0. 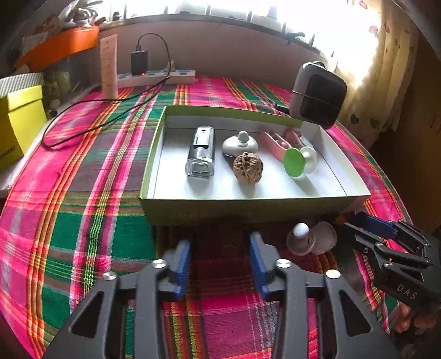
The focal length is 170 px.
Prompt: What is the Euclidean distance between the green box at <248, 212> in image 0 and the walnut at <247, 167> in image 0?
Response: about 47 mm

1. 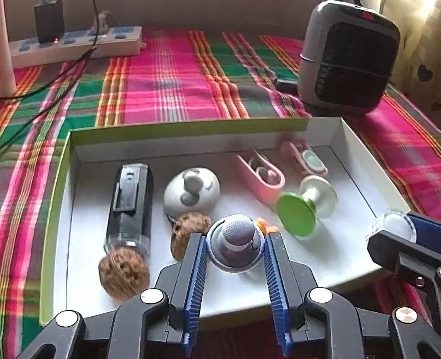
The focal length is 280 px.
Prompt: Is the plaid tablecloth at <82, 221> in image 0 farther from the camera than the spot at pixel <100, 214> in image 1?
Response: no

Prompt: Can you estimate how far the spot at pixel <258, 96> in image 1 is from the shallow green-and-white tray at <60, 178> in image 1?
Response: about 240 mm

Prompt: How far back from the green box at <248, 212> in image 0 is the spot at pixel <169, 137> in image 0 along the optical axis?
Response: about 76 mm

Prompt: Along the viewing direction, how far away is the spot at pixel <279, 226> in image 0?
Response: about 144 mm

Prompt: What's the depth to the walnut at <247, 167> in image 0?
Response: about 152 mm

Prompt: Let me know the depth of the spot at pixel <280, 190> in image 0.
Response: about 171 mm

